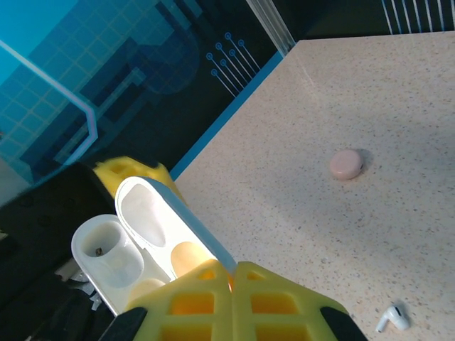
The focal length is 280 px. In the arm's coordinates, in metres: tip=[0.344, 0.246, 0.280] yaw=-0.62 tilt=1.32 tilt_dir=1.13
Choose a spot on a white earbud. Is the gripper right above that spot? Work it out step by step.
White earbud: pixel (392, 317)
Going straight down, the gripper lands at: (232, 276)
Offset right in the image ≈ 0.012 m
Offset up in the image ≈ 0.054 m, after correcting for the viewing angle (in raw pixels, the point is below the landing spot)
Image right, in the arm's axes = (cos(yaw), sin(yaw)) = (cos(-0.62), sin(-0.62)) = (0.814, -0.581)
Image up, in the arm's axes = (-sin(yaw), cos(yaw)) = (0.581, 0.814)
Move = offset right * image right + offset up * image up = 0.012 * (0.814, -0.581) + 0.054 * (0.581, 0.814) = (0.041, 0.037) m
New position = tip + move = (0.344, 0.246) + (0.041, 0.037) = (0.385, 0.283) m
Length of the move = sqrt(0.041^2 + 0.037^2) = 0.055 m
Lined up (within 0.02 m)? 0.055 >= 0.02, so no
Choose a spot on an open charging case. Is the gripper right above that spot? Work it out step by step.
Open charging case: pixel (143, 227)
Going straight down, the gripper lands at: (232, 276)
Offset right in the image ≈ -0.031 m
Offset up in the image ≈ 0.023 m
Image right, in the arm's axes = (cos(yaw), sin(yaw)) = (cos(-0.62), sin(-0.62)) = (0.814, -0.581)
Image up, in the arm's axes = (-sin(yaw), cos(yaw)) = (0.581, 0.814)
Move = offset right * image right + offset up * image up = -0.031 * (0.814, -0.581) + 0.023 * (0.581, 0.814) = (-0.012, 0.037) m
New position = tip + move = (0.344, 0.246) + (-0.012, 0.037) = (0.332, 0.283) m
Length of the move = sqrt((-0.012)^2 + 0.037^2) = 0.039 m
Lined up (within 0.02 m)? 0.039 >= 0.02, so no
